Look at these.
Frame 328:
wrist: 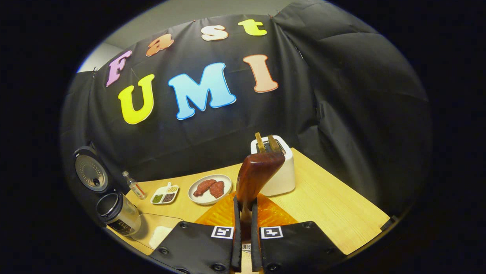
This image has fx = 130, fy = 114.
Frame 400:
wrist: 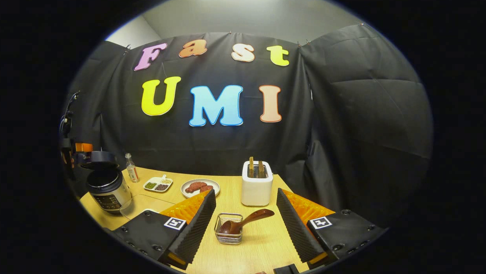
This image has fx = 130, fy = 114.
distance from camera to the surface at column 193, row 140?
0.811 m
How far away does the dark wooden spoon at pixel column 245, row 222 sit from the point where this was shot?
0.230 m
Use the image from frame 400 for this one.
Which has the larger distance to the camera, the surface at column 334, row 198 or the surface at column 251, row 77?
the surface at column 251, row 77
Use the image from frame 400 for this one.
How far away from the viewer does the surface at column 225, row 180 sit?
0.709 m
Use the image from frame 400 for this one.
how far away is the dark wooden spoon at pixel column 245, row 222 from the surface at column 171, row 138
0.777 m
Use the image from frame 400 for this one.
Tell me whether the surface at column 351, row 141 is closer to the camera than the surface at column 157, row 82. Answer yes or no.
yes
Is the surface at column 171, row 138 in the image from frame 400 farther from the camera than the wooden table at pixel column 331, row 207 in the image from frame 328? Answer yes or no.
yes
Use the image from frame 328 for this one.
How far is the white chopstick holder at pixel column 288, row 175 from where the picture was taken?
0.329 m
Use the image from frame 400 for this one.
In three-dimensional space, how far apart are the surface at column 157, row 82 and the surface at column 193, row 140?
0.588 m
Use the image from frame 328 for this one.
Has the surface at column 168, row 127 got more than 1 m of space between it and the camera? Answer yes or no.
no
